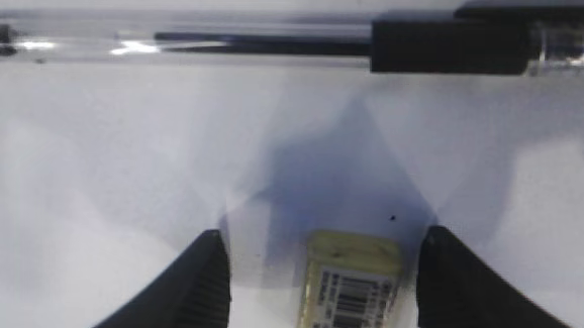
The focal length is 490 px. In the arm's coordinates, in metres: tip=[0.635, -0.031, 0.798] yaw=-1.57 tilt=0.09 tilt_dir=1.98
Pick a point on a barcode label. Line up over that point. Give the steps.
Barcode label: pixel (354, 299)
Going straight down, the gripper lands at: (320, 241)
Gap right in the image ~ 0.008 m
Gap up in the image ~ -0.007 m
Image right, in the arm's axes = (cos(yaw), sin(yaw)) = (cos(-1.57), sin(-1.57)) = (0.001, -1.000)
Image up, in the arm's axes = (-sin(yaw), cos(yaw)) = (1.000, 0.001)
Move = gap right * image right + gap up * image up = 0.008 * (0.001, -1.000) + (-0.007) * (1.000, 0.001) = (-0.007, -0.008) m
Goal = tip + move = (0.635, -0.031) + (-0.007, -0.008) = (0.628, -0.039) m
Distance to move = sqrt((-0.007)**2 + (-0.008)**2) = 0.011 m
Lined up to begin with (within 0.02 m)? 0.011 < 0.02, so yes
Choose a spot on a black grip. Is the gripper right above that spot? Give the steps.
Black grip: pixel (407, 46)
Going straight down, the gripper lands at: (320, 241)
Gap right in the image ~ 0.017 m
Gap up in the image ~ 0.050 m
Image right, in the arm's axes = (cos(yaw), sin(yaw)) = (cos(-1.57), sin(-1.57)) = (0.001, -1.000)
Image up, in the arm's axes = (-sin(yaw), cos(yaw)) = (1.000, 0.001)
Move = gap right * image right + gap up * image up = 0.017 * (0.001, -1.000) + 0.050 * (1.000, 0.001) = (0.050, -0.017) m
Goal = tip + move = (0.635, -0.031) + (0.050, -0.017) = (0.685, -0.048) m
Distance to move = sqrt(0.050**2 + (-0.017)**2) = 0.053 m
Lined up (within 0.02 m)? 0.053 >= 0.02, so no
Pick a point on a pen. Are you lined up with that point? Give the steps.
Pen: pixel (495, 36)
Going straight down, the gripper lands at: (320, 241)
Gap right in the image ~ 0.033 m
Gap up in the image ~ 0.052 m
Image right, in the arm's axes = (cos(yaw), sin(yaw)) = (cos(-1.57), sin(-1.57)) = (0.001, -1.000)
Image up, in the arm's axes = (-sin(yaw), cos(yaw)) = (1.000, 0.001)
Move = gap right * image right + gap up * image up = 0.033 * (0.001, -1.000) + 0.052 * (1.000, 0.001) = (0.052, -0.033) m
Goal = tip + move = (0.635, -0.031) + (0.052, -0.033) = (0.687, -0.064) m
Distance to move = sqrt(0.052**2 + (-0.033)**2) = 0.062 m
Lined up (within 0.02 m)? 0.062 >= 0.02, so no
